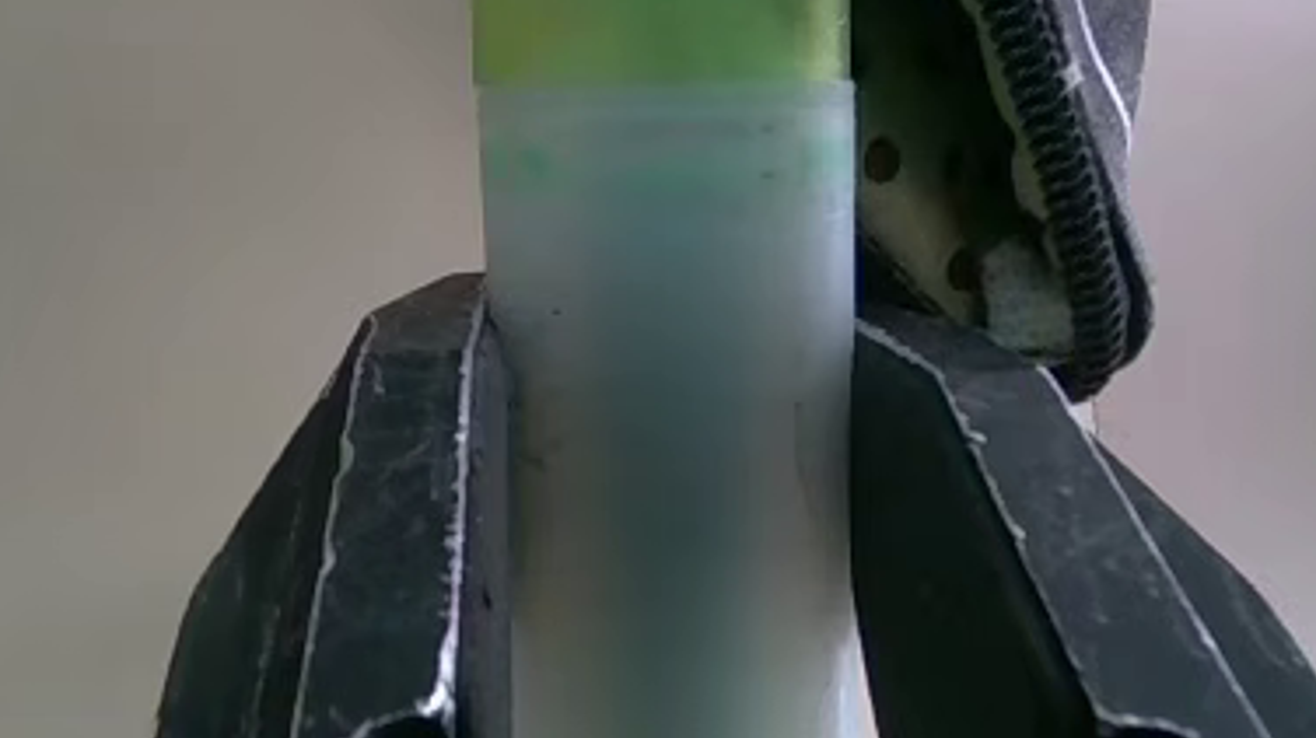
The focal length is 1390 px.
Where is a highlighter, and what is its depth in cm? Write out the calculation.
Position in the image: (656, 215)
Endpoints: (489, 288), (853, 279)
Span in the image = √((853 - 489)² + (288 - 279)²) = 364 px
Actual span ≈ 2.3 cm
Distance from the camera = focal length × actual span / span in the image = 1390 × 2.3 / 364 = 8.8 cm
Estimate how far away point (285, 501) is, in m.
0.068
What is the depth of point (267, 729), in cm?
5.8
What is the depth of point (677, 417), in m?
0.086
